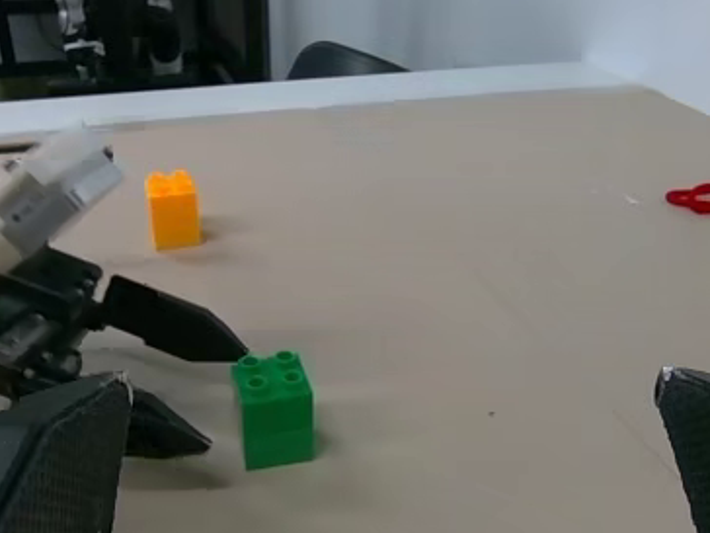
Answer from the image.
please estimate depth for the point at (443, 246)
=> 20.7 inches
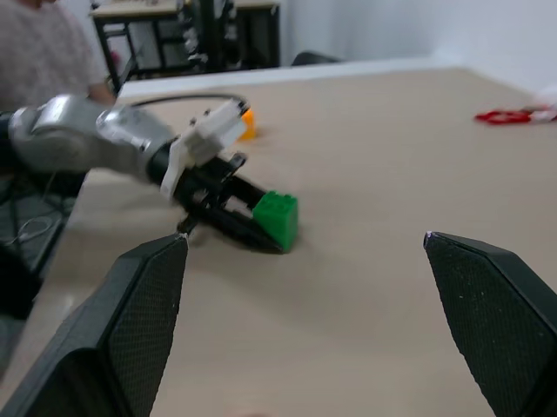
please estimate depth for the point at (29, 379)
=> 2.0 inches
